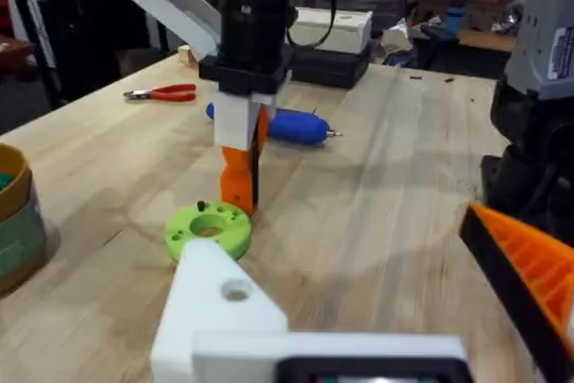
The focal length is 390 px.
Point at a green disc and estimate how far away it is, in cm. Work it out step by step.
Position in the image: (210, 219)
Edge pixels: (165, 232), (251, 229)
Size in pixels = √((251 - 165)² + (232 - 229)²) = 86 px
Actual size ≈ 8.7 cm
Distance = focal length × actual size / size in pixels = 390 × 8.7 / 86 = 39.5 cm
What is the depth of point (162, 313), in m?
0.34
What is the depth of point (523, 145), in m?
0.40
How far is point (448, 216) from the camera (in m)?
0.46
